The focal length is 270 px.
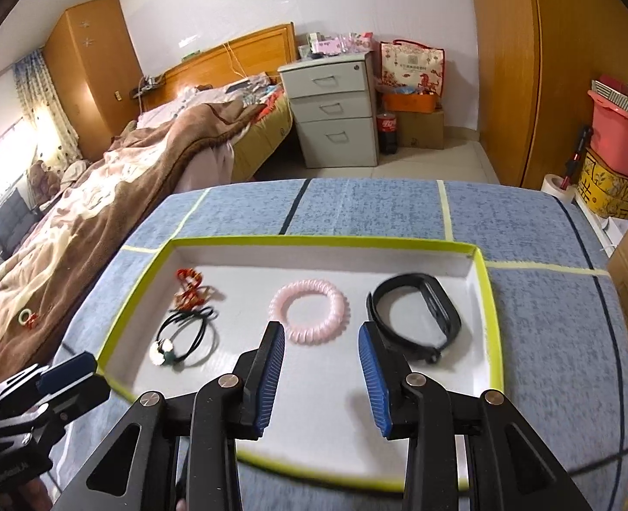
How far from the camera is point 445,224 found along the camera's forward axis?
8.61 inches

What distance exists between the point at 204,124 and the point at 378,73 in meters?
0.96

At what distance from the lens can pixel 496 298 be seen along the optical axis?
6.34 inches

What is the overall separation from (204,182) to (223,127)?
15.35 inches

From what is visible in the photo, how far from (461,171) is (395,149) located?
38.3 centimetres

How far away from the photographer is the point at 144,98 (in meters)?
1.63

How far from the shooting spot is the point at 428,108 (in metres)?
1.15

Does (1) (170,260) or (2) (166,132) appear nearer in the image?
(1) (170,260)

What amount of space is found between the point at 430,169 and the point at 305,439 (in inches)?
52.01

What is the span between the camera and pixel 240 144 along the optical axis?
90.6 cm

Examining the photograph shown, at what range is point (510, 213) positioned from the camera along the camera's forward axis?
0.21 metres

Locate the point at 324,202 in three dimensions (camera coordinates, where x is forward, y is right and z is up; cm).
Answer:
(27.4, 1.1, 5.5)

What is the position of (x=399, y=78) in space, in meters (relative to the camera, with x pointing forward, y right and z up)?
(1.122, 0.441, 0.935)

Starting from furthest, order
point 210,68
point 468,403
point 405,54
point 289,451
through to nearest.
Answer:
point 210,68 > point 405,54 > point 289,451 > point 468,403

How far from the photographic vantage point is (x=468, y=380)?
129 mm

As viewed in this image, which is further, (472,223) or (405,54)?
(405,54)

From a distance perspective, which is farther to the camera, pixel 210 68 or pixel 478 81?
pixel 210 68

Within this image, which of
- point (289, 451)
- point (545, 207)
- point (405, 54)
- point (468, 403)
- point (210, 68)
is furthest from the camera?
point (210, 68)

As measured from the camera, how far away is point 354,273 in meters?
0.20

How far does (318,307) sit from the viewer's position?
0.19 metres

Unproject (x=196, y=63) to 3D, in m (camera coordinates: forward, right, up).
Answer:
(1.365, -0.823, 1.346)

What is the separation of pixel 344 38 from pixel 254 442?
1.57m

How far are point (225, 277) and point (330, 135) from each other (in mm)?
1159
